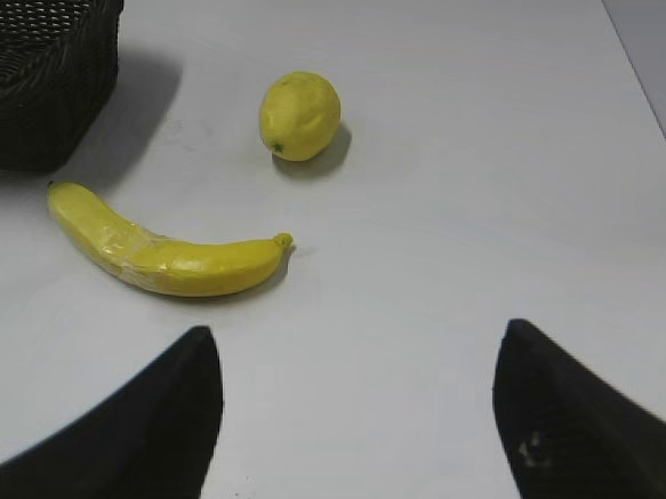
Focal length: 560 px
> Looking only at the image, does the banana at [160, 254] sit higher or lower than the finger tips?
higher
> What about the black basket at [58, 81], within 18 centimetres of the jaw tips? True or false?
false
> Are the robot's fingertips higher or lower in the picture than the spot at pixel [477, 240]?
lower
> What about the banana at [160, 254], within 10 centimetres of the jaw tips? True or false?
false
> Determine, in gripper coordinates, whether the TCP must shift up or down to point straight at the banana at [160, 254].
down
